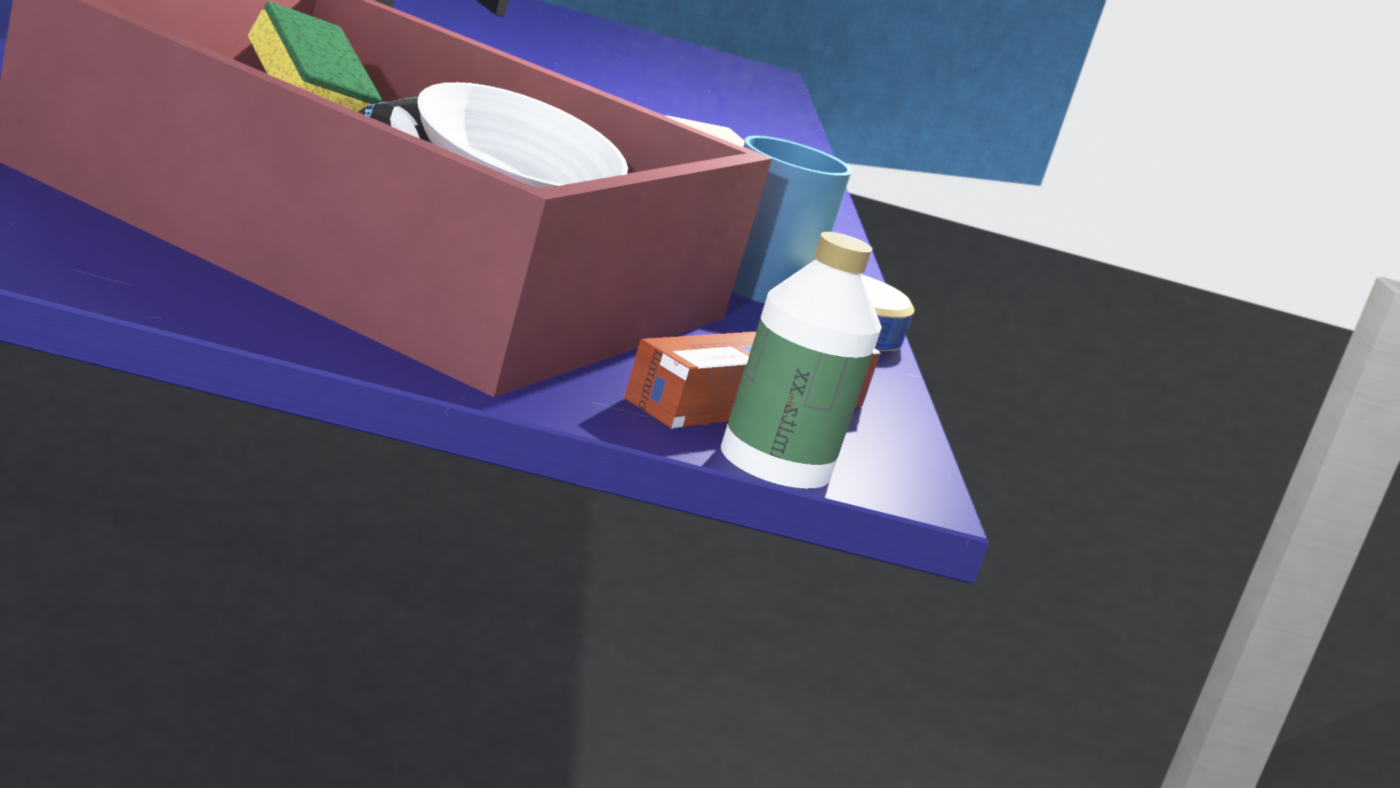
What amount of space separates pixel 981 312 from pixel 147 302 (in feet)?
13.41

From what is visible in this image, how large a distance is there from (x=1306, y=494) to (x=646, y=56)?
3.495 ft

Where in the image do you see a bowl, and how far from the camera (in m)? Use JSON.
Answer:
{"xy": [516, 135], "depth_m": 1.277}

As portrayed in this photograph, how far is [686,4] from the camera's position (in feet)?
18.55

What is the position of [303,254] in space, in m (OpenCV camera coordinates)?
(-0.234, -0.082, 1.129)

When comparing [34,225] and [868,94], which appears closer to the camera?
[34,225]

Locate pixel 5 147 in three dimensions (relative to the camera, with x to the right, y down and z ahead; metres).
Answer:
(-0.444, -0.158, 1.220)

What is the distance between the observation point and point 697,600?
2937 mm

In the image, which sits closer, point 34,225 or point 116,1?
point 34,225

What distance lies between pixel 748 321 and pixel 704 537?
71.99 inches

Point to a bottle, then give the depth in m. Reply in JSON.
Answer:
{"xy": [805, 369], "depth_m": 1.063}

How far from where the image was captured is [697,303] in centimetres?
129.6

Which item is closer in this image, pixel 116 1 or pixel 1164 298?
pixel 116 1

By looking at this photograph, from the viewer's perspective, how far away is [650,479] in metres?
1.08

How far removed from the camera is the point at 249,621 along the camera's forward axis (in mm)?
2502

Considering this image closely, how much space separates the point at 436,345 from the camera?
1.10 meters

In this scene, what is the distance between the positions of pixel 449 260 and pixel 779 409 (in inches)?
8.08

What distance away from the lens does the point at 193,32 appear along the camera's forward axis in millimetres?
1333

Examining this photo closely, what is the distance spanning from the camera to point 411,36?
1.41 meters
